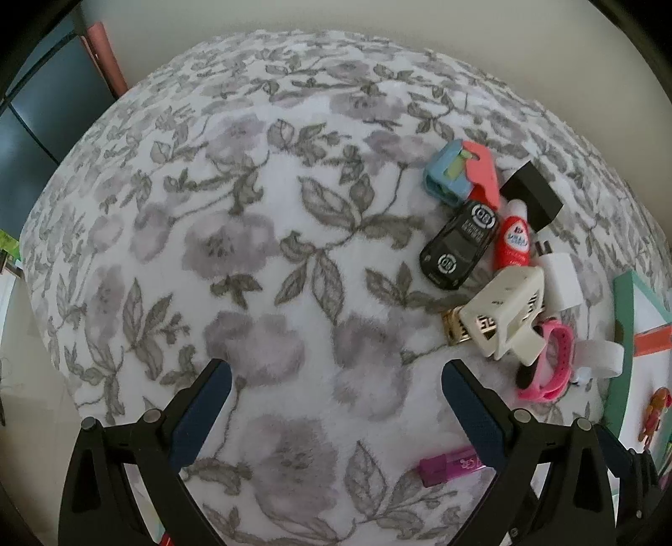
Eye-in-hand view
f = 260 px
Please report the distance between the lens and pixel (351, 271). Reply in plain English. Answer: Pixel (351, 271) has a depth from the camera of 15.5cm.
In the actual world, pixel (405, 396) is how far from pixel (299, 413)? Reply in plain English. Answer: The actual distance between pixel (405, 396) and pixel (299, 413) is close to 6.0cm.
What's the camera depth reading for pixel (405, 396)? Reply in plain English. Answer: The depth of pixel (405, 396) is 13.3cm.
